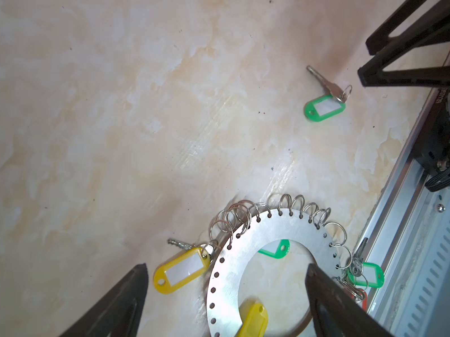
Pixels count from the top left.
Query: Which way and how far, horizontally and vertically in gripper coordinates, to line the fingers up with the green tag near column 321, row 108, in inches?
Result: right 4.1 inches, up 1.9 inches
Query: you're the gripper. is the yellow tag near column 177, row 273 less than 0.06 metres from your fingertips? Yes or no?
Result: no
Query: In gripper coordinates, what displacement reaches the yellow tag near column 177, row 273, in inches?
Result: left 1.6 inches, down 2.4 inches, forward 1.7 inches
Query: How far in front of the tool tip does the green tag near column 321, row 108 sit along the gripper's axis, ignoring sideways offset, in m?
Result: 0.145 metres
